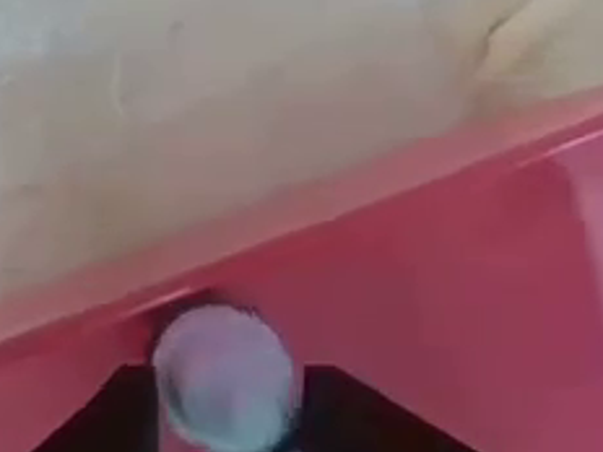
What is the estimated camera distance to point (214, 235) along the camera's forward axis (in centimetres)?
13.9

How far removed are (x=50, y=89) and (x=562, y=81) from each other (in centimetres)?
8.6

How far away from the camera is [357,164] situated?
0.473ft

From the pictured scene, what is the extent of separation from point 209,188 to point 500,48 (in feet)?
0.178

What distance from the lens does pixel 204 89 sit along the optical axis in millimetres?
136

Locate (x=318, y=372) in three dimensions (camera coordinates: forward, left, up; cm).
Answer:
(10.6, -0.2, -1.8)

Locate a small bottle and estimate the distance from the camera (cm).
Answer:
(224, 377), 10.4 cm

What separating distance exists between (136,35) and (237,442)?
66mm

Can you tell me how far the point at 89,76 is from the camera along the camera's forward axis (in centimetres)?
13.1

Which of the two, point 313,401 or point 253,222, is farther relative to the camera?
point 253,222

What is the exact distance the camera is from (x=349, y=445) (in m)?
0.090

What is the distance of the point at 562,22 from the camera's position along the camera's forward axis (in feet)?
0.498

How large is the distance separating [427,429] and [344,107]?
0.221 feet

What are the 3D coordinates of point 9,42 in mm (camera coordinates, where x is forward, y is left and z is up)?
(127, 45, 28)

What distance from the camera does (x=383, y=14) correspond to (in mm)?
143

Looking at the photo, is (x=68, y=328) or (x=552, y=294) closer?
(x=68, y=328)

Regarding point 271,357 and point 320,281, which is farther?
point 320,281

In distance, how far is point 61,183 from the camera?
0.430ft
